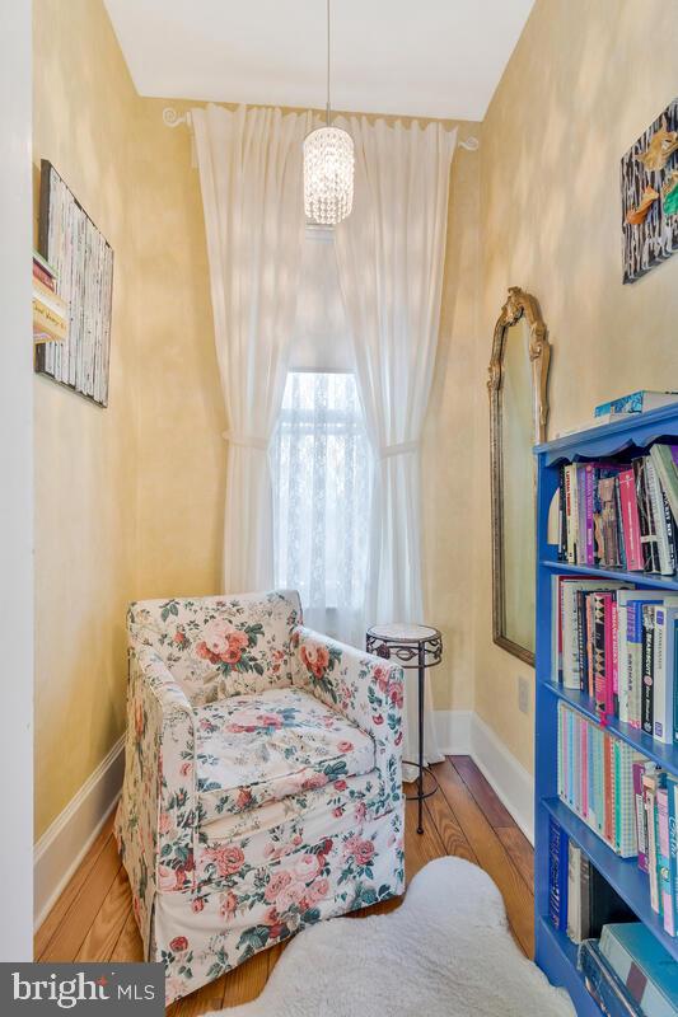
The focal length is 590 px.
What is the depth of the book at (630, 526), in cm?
116.8
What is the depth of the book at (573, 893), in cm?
140.8
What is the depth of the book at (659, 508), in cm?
108.2
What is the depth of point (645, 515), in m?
1.127
